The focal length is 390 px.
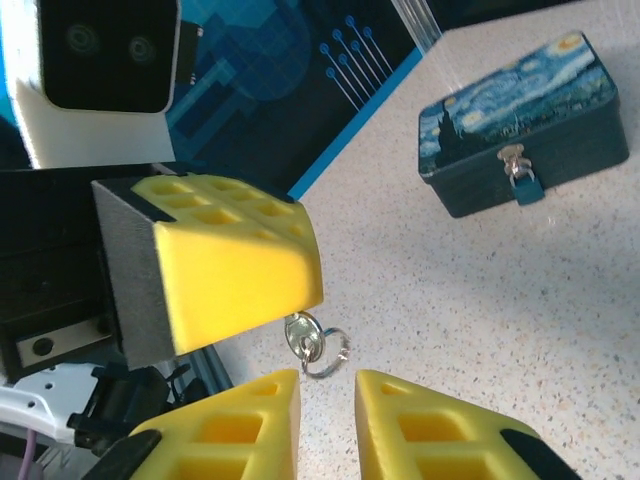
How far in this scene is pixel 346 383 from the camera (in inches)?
15.42

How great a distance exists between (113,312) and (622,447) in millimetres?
291

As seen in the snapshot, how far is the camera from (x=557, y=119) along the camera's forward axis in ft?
1.07

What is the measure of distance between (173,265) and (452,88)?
619 mm

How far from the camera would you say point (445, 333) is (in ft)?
1.17

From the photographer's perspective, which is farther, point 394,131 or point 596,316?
point 394,131

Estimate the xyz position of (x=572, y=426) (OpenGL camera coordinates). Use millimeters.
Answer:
(166, -121, -256)

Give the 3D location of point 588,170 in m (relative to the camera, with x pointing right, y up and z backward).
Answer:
(0.246, 0.068, -0.357)

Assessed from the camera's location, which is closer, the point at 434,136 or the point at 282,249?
the point at 282,249

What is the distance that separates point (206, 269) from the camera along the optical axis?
9.3 centimetres

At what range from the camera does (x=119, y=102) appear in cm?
13.4

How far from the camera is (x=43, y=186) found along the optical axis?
0.381 ft

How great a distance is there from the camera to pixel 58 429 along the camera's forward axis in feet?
1.13

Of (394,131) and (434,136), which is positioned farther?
(394,131)

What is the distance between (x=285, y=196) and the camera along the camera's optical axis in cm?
12.8

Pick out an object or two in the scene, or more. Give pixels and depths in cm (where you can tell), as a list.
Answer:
- small blue-grey padlock [524, 186]: 37.2 cm
- thin wire key ring [330, 357]
- small silvery metal key [299, 334]

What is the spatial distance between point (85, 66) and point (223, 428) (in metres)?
0.12
